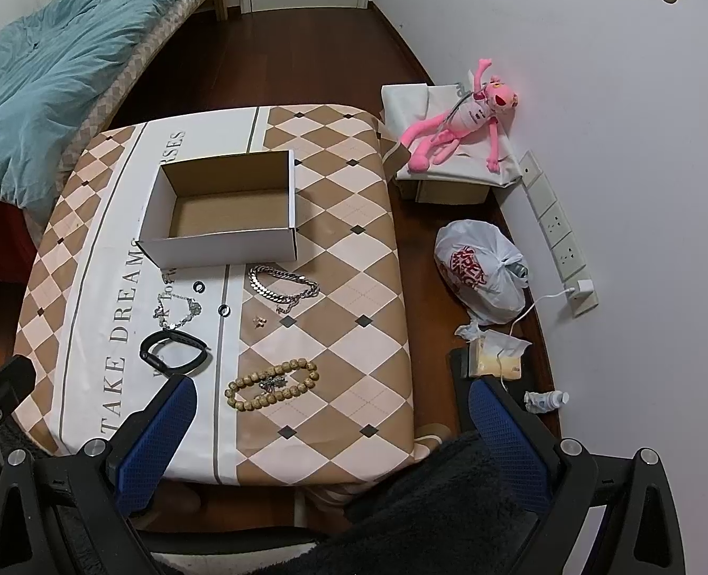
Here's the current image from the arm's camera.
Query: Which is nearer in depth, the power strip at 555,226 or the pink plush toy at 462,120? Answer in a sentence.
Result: The power strip is nearer the lens.
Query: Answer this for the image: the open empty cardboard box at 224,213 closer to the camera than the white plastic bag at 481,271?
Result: Yep.
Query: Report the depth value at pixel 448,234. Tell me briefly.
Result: 85.5 cm from the camera.
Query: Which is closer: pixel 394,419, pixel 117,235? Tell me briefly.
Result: Pixel 394,419.
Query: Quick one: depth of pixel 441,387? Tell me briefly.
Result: About 77.8 cm.
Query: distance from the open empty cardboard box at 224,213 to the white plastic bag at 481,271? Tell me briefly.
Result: Approximately 56.4 cm.
